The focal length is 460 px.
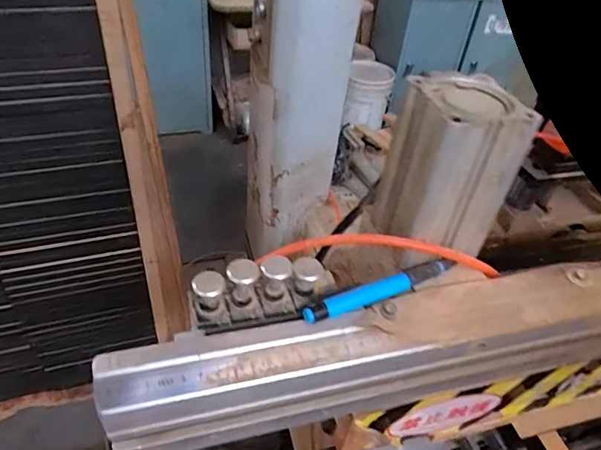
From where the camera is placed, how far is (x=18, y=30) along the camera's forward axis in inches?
18.40

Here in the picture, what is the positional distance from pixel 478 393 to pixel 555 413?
153mm

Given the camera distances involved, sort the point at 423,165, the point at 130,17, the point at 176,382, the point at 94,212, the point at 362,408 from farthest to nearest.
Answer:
the point at 94,212
the point at 130,17
the point at 362,408
the point at 423,165
the point at 176,382

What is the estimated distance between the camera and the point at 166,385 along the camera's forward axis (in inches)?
10.51

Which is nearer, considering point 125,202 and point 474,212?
point 474,212

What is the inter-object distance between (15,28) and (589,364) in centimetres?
63.3

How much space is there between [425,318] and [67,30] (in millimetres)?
450

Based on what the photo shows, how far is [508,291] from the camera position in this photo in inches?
13.07

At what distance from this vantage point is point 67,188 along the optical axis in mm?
602

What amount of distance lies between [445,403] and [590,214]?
549 mm

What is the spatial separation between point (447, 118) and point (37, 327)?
2.374 feet

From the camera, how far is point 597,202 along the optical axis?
760 mm

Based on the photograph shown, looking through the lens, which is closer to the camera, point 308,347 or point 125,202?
point 308,347

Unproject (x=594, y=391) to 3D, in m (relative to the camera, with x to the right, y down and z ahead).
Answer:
(0.293, 0.166, 0.462)

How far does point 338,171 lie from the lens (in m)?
1.012

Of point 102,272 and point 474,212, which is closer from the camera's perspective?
point 474,212

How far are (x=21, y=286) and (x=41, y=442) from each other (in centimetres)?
99.1

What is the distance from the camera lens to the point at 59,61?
485 millimetres

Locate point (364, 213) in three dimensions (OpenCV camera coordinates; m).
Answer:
(0.055, -0.010, 0.399)

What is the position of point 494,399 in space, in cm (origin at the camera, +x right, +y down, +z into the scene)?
(16.8, 15.1, 40.3)

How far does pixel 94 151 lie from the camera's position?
577mm

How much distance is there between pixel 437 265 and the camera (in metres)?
0.338

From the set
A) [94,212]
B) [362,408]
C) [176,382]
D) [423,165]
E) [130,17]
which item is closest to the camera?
[176,382]
